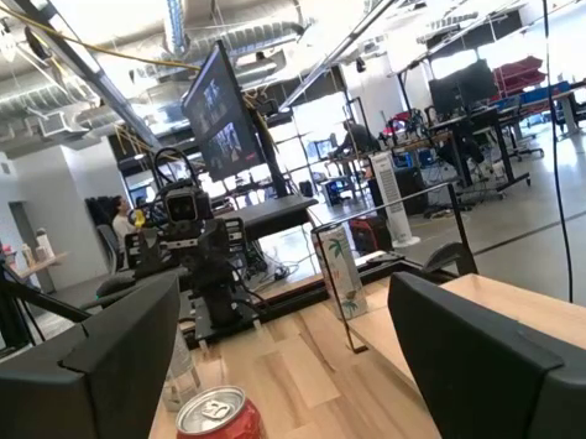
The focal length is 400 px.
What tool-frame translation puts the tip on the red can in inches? 1.3 inches to the left, 6.9 inches down, 4.8 inches forward
